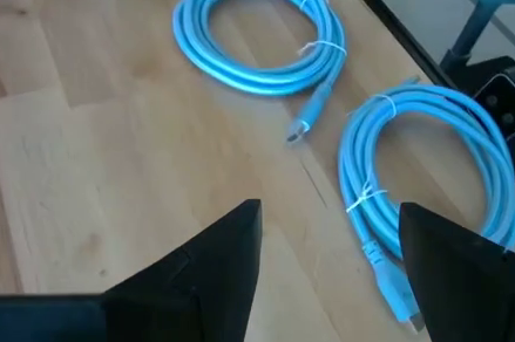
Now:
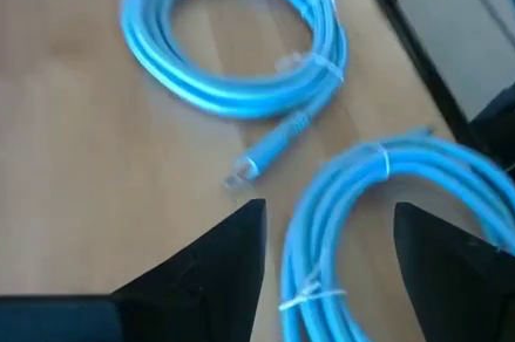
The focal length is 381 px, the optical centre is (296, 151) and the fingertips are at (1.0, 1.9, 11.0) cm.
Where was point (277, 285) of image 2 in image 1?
[340, 199]
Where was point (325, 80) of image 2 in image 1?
[334, 55]
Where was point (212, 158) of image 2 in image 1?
[271, 128]
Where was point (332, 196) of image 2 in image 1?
[364, 132]
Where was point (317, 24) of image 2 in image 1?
[316, 15]
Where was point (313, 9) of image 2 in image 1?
[310, 4]
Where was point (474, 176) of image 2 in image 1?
[452, 104]
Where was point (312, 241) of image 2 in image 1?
[358, 164]
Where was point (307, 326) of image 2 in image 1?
[369, 215]
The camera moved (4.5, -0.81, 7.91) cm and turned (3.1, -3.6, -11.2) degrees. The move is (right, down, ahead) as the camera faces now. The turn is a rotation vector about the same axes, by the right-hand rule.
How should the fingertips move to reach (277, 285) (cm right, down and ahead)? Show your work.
In image 1: (340, 199)
Lens distortion: small
Without the rotation = (340, 199) rotated by (-3.1, 3.6, 11.2) degrees = (352, 231)
Parallax in x = 352 - 277 = 75 px
Pixels from centre = 352 - 296 = 56 px
Depth = (focal length * move right - pixels from centre * move ahead) / parallax = (381 * 4.5 - 56 * 7.91) / 75 = (1714.5 - 442.96) / 75 = 1271.54 / 75 = 17.0 cm
Right of the camera = (x - centre x) * depth / focal length = (277 - 296) * 17.0 / 381 = -0.8 cm
Down from the camera = (y - centre y) * depth / focal length = (285 - 151) * 17.0 / 381 = 6.0 cm
Offset = (right, down, depth) - fingertips = (-0.8, 6.0, 17.0) - (1.0, 1.9, 11.0) = (-1.8, 4.1, 6.0) cm
Between the fingers? no
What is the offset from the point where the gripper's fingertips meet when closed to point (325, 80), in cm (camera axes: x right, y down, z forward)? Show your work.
In image 1: (334, 55)
Lens distortion: small
Without the rotation = (334, 55) rotated by (-3.1, 3.6, 11.2) degrees = (374, 87)
Parallax in x = 374 - 325 = 49 px
Pixels from centre = 374 - 296 = 78 px
Depth = (focal length * move right - pixels from centre * move ahead) / parallax = (381 * 4.5 - 78 * 7.91) / 49 = (1714.5 - 616.98) / 49 = 1097.52 / 49 = 22.4 cm
Right of the camera = (x - centre x) * depth / focal length = (325 - 296) * 22.4 / 381 = 1.7 cm
Down from the camera = (y - centre y) * depth / focal length = (80 - 151) * 22.4 / 381 = -4.2 cm
Offset = (right, down, depth) - fingertips = (1.7, -4.2, 22.4) - (1.0, 1.9, 11.0) = (0.7, -6.1, 11.4) cm
Between the fingers? no
